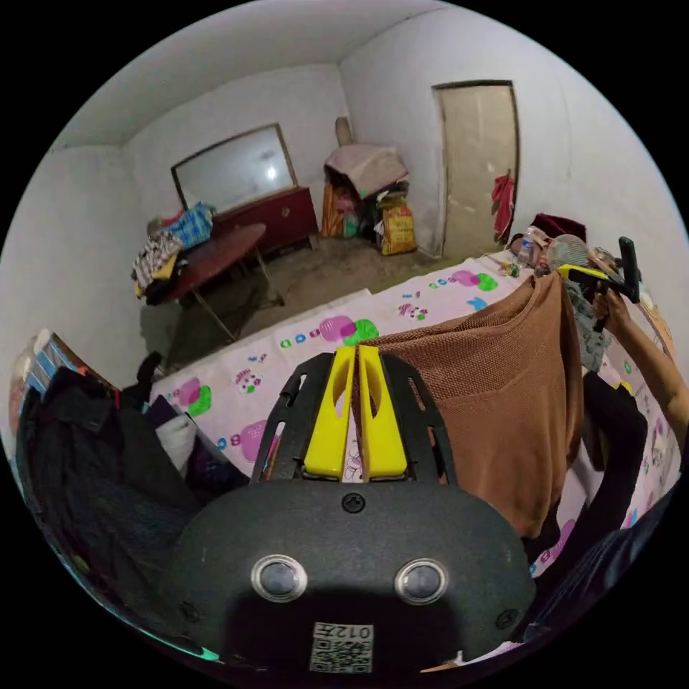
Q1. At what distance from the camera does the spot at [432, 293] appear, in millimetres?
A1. The camera is 863 mm from the spot at [432, 293].

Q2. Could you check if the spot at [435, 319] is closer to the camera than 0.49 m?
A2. nope

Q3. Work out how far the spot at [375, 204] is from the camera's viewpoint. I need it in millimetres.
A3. The spot at [375, 204] sits about 2172 mm away.

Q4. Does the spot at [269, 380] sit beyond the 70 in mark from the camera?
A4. nope

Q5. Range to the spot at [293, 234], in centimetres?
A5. About 268.3 cm from the camera.

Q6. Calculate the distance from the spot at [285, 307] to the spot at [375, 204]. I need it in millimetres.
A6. I'd say 1714 mm.

